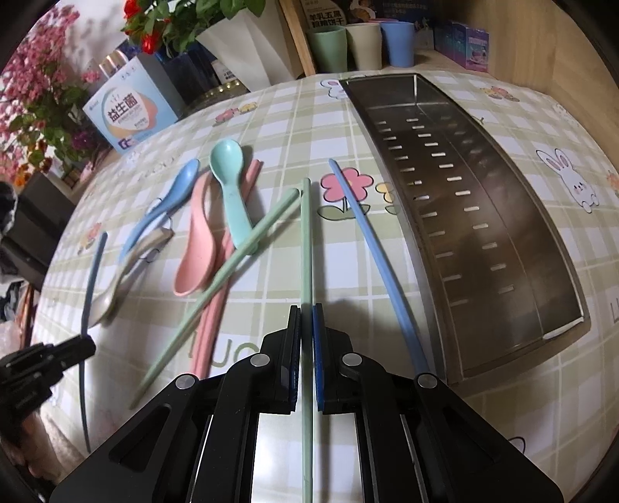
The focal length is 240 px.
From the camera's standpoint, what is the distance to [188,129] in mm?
349

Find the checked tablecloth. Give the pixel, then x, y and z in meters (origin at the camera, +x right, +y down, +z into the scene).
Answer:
[271,116], at (-0.045, -0.184, 0.274)

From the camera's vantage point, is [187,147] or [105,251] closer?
[105,251]

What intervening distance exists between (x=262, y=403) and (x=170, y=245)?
18.9 cm

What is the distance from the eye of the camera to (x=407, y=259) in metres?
0.138

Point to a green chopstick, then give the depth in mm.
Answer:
[306, 240], 154 mm

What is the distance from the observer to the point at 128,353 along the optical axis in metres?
0.156

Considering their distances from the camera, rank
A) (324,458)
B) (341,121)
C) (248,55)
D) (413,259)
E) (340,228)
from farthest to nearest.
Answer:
(248,55), (341,121), (340,228), (413,259), (324,458)

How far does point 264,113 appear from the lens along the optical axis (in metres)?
0.286

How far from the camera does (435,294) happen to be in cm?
8.6

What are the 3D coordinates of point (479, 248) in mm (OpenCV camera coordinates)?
(113, -5, 126)

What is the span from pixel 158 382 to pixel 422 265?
190mm

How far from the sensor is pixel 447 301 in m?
0.083

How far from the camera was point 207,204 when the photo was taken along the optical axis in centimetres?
21.5

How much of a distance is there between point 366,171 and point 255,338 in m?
0.150

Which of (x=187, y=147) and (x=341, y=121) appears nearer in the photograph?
(x=341, y=121)

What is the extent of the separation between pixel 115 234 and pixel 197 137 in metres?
0.192

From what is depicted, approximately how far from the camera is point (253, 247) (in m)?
0.161

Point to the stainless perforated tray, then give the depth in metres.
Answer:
(484, 217), 0.135 metres

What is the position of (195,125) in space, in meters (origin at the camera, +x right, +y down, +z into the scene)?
(-0.197, -0.235, 0.349)

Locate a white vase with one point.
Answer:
(248,43)
